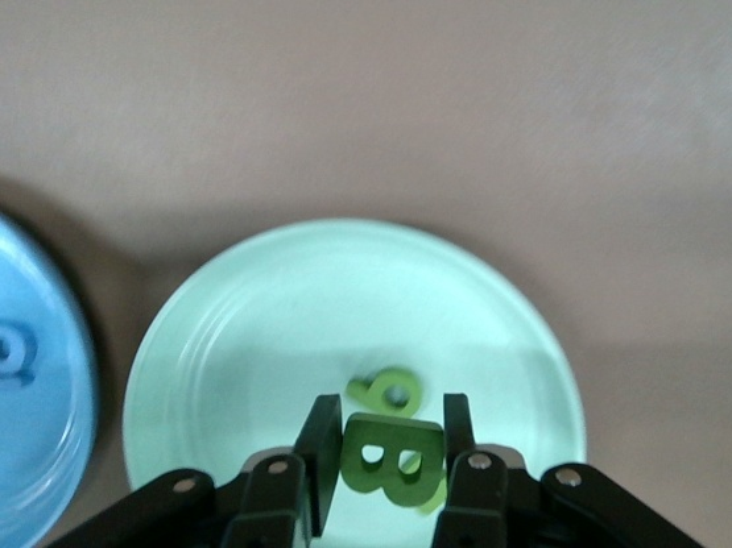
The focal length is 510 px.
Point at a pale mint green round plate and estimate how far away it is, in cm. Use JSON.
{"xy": [314, 304], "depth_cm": 23.4}
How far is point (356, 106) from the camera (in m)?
0.23
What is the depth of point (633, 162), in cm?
22.5
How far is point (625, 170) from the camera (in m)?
0.23
